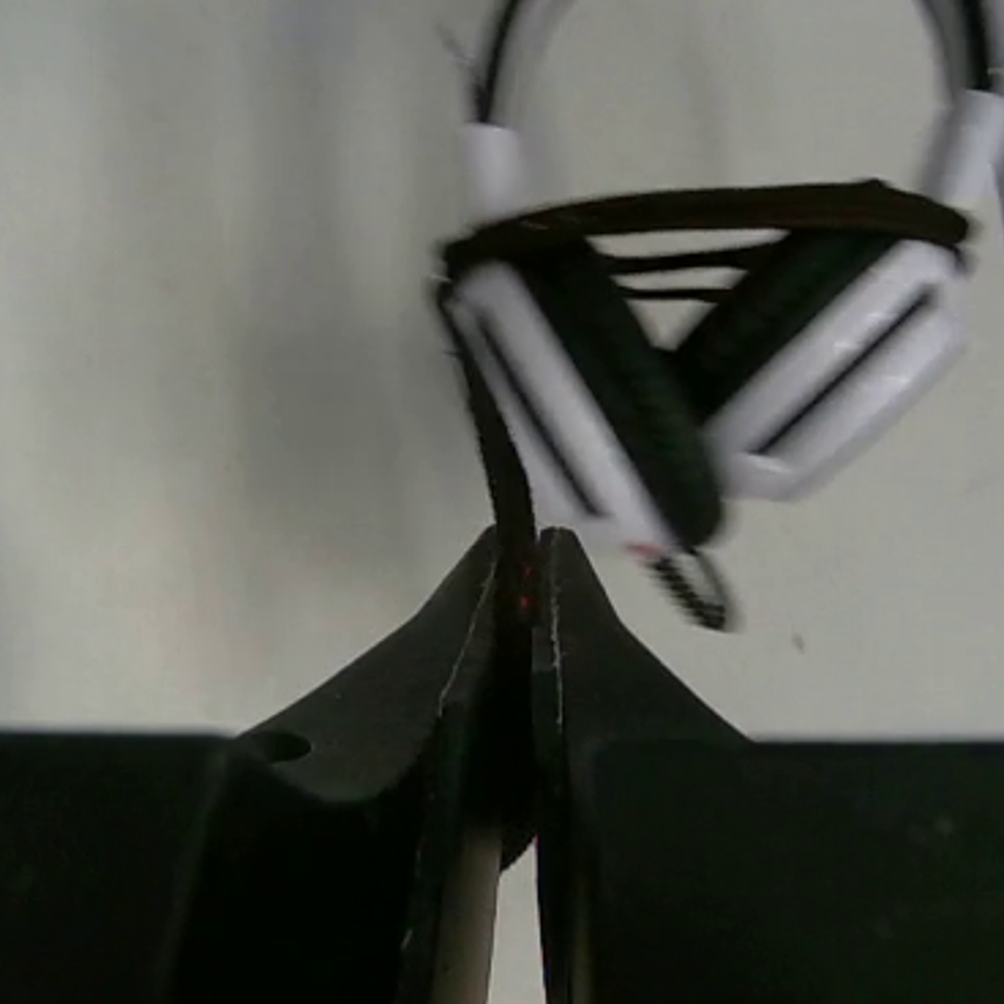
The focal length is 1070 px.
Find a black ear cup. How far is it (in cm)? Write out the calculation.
Position in the image: (582, 304)
Endpoints: (556, 255), (716, 528)
Apparent size = sqrt((716 - 556)**2 + (528 - 255)**2) = 316 px
Physical size ~ 7.3 cm
Depth = focal length * physical size / apparent size = 1070 * 7.3 / 316 = 24.7 cm
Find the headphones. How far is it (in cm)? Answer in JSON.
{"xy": [836, 331], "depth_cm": 24.9}
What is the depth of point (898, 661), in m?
0.574
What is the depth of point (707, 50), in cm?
54.2
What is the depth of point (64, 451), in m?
0.368
